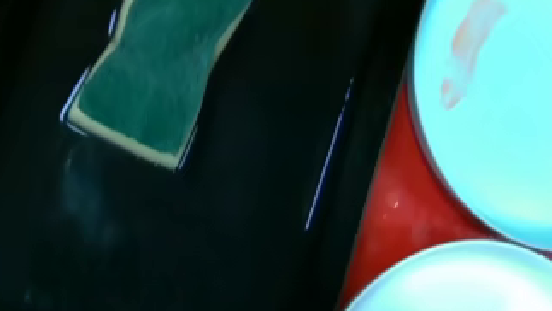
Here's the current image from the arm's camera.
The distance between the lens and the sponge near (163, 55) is 23.9 centimetres.
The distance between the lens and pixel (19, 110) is 24.2 centimetres.
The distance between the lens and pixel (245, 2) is 25.4 centimetres.
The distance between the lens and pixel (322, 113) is 29.3 centimetres.
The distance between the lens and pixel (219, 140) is 27.4 centimetres.
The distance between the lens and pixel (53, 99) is 24.8 centimetres.
